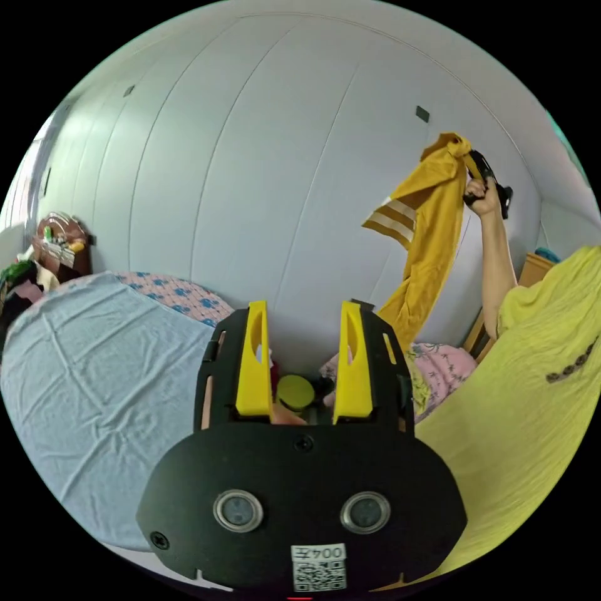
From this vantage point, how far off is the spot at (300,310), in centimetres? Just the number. 106.0
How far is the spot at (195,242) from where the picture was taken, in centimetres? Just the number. 86.1
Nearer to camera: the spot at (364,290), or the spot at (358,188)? spot at (358,188)
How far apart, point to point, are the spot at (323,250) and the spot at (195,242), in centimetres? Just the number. 72.0
